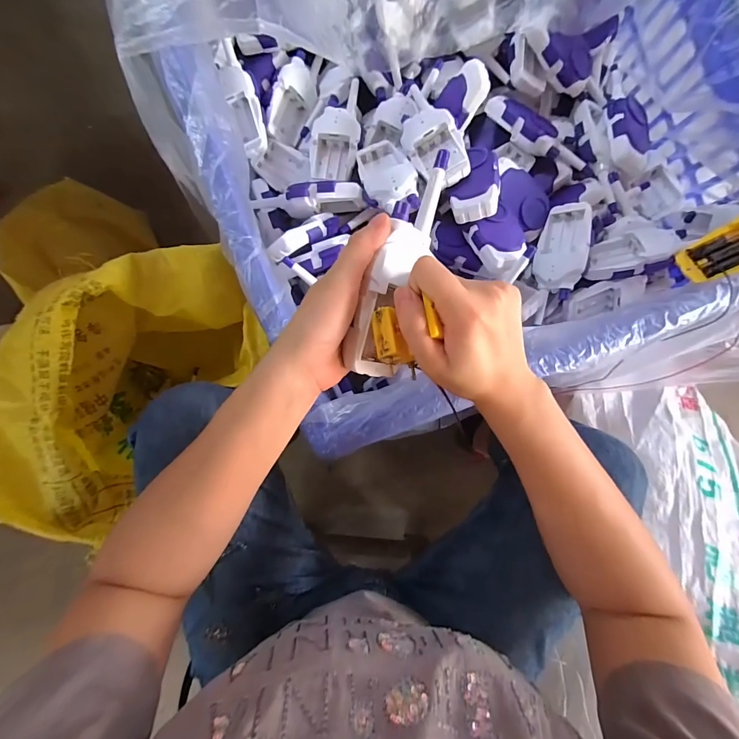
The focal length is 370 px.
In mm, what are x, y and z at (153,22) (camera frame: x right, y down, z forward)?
(-190, -305, 326)

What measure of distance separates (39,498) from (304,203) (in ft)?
1.467

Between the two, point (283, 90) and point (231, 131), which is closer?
point (231, 131)

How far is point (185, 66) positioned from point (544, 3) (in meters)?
0.453

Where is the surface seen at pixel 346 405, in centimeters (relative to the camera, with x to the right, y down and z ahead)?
(-2.3, 3.7, 37.5)

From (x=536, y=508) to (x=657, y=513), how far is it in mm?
331

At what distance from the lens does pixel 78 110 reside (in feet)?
2.744

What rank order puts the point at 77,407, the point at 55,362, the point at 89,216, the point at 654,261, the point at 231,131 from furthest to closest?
the point at 89,216, the point at 77,407, the point at 654,261, the point at 231,131, the point at 55,362

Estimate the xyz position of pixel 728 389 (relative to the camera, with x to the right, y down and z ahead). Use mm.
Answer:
(832, 47, 859)

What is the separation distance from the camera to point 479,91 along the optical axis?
44.3 cm

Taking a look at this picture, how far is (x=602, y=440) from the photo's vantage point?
0.347m

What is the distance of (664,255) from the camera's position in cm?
44.7

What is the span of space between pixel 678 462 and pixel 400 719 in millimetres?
546

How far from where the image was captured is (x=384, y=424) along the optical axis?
36.0cm

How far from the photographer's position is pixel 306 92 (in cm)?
52.7

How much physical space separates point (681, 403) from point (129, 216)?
1.051 metres

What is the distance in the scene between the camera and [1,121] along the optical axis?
2.589 feet

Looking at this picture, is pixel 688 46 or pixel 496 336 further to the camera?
pixel 688 46

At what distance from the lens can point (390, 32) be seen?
1.589 feet

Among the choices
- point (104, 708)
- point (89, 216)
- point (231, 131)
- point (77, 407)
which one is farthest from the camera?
point (89, 216)

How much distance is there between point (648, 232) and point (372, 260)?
0.430m

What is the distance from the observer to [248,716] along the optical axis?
0.608 ft

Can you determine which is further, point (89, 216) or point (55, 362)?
point (89, 216)
